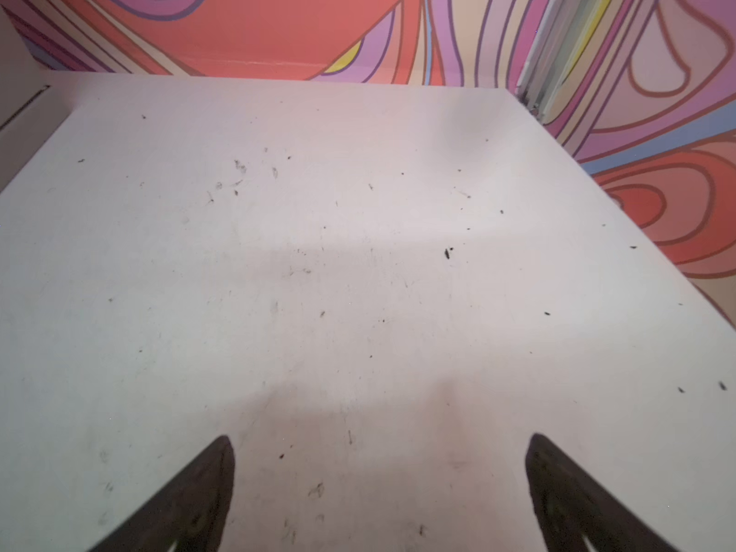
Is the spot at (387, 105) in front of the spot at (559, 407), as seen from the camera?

no

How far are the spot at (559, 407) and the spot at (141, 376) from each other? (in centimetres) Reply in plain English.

About 19.5 cm.

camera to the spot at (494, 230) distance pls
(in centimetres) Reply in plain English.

Somewhere near 22.1 cm.

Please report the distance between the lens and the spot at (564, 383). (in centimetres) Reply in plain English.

Estimated at 15.5 cm.

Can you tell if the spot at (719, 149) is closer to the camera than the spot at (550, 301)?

no

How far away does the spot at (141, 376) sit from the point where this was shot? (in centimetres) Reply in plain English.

I'd say 14.1 cm.

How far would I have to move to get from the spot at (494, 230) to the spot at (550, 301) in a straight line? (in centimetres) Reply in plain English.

Somewhere around 6.1 cm.

